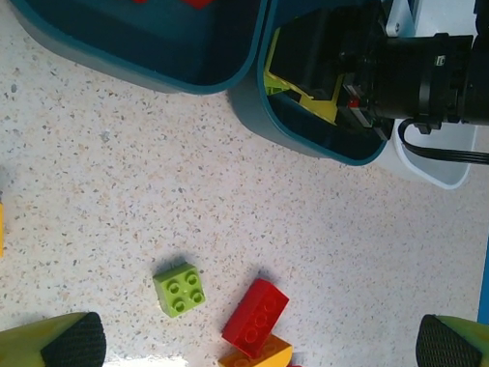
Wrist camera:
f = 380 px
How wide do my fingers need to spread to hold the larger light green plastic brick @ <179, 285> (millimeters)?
35 millimeters
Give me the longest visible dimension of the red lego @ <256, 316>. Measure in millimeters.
63 millimeters
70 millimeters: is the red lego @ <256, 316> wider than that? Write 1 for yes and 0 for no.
0
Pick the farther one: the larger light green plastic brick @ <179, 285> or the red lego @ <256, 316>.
The red lego
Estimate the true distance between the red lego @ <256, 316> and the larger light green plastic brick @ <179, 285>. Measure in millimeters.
85 millimeters
